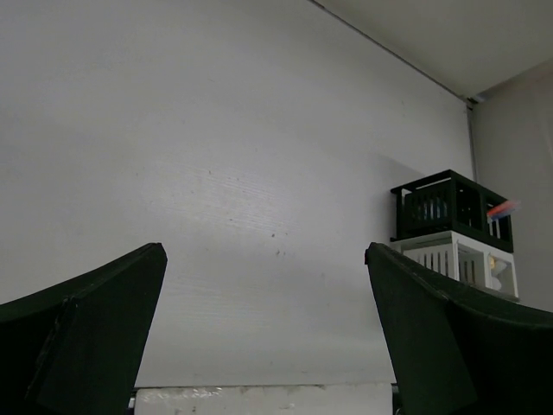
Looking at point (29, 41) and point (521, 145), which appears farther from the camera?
point (521, 145)

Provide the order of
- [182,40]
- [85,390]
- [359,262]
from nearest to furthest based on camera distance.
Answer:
[85,390] < [182,40] < [359,262]

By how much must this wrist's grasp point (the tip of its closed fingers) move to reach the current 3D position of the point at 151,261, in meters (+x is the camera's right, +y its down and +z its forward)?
(-0.045, 0.003, -0.015)

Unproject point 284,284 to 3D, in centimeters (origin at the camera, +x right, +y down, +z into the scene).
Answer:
(0.9, 10.6, 50.4)

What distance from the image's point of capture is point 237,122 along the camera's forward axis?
0.52 m

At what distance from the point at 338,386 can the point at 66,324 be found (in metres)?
0.52

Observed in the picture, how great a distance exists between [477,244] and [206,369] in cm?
46.9

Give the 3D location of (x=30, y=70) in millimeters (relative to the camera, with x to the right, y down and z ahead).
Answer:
(-287, -164, 387)

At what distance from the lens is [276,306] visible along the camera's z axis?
0.49 m

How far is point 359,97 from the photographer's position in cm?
68.6

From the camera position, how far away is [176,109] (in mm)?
472

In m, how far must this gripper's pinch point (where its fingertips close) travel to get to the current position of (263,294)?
0.35

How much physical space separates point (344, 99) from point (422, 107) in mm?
257

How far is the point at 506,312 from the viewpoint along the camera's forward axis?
0.07 metres

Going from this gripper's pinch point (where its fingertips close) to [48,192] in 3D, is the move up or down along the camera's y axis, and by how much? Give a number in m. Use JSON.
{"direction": "up", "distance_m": 0.039}

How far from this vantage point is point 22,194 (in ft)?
1.18

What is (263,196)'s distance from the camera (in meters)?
0.52

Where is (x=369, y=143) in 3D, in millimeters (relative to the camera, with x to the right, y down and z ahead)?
(180, -137, 673)

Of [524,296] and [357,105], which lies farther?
[524,296]

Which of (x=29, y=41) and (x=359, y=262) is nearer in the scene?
(x=29, y=41)

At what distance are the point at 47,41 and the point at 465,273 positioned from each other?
2.307 feet

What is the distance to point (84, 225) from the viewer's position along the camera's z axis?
0.38 meters

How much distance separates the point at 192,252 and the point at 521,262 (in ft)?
2.57

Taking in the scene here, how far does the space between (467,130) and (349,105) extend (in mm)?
430

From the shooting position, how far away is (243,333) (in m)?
0.45

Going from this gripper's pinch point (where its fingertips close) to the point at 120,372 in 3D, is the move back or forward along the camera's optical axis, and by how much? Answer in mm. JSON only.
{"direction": "back", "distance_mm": 42}

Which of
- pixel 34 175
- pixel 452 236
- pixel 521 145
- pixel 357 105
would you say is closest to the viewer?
pixel 34 175
